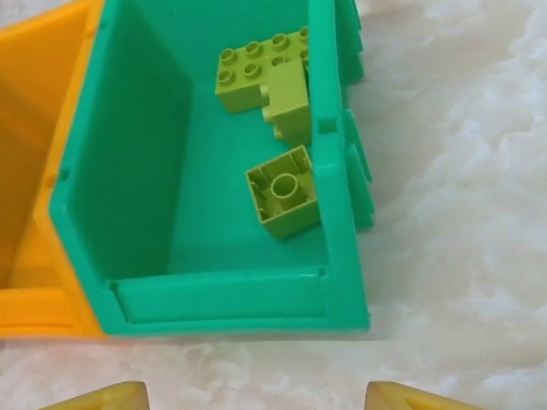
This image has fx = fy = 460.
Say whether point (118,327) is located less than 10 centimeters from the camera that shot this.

no

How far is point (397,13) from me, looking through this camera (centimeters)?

Point (397,13) sits about 27.2 centimeters away.

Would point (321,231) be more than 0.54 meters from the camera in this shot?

no

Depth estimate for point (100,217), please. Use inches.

Its depth is about 7.8 inches.

